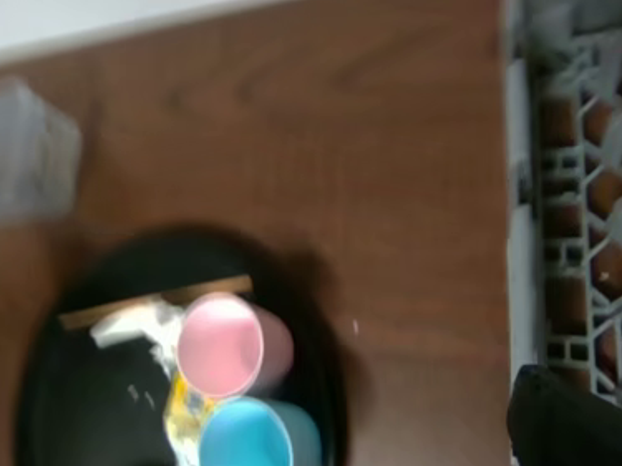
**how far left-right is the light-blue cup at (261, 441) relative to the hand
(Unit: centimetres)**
1.9 cm to the right

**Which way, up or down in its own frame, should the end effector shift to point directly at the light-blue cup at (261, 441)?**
down

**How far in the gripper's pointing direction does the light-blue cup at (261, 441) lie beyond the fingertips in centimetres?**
25.6 cm

